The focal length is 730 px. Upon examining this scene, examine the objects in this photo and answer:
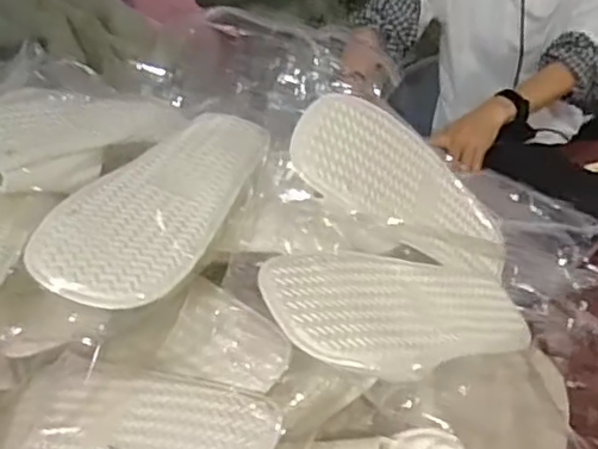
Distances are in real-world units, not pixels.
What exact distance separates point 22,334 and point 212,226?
0.488 feet

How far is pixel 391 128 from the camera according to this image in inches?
22.90

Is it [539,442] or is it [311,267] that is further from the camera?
[539,442]

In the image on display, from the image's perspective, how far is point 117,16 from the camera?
2.104 metres

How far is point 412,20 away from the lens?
129.0 centimetres

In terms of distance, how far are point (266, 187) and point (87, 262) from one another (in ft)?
0.536

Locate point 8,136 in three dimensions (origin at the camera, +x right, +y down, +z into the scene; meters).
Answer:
(-0.226, -0.069, 0.571)

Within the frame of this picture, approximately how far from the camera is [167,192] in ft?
1.824

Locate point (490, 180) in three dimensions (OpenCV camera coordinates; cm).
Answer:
(24.8, -5.7, 94.8)

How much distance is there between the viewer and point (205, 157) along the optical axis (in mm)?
591

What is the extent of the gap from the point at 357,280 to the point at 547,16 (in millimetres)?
1018

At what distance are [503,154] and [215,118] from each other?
61.4cm

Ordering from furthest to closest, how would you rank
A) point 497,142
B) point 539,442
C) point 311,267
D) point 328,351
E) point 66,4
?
point 66,4 > point 497,142 > point 539,442 > point 311,267 > point 328,351

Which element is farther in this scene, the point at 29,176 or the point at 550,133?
the point at 550,133

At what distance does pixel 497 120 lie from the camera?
3.730ft

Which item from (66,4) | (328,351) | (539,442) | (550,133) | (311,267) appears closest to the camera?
(328,351)

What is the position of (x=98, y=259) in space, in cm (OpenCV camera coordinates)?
(-13.4, 2.3, 48.9)

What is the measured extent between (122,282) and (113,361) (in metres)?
0.063

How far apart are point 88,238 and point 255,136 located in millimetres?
174

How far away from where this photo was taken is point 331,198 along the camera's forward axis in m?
0.532

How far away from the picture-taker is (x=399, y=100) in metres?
1.501

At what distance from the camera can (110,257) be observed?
492 mm

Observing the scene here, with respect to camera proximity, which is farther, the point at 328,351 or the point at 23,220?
the point at 23,220
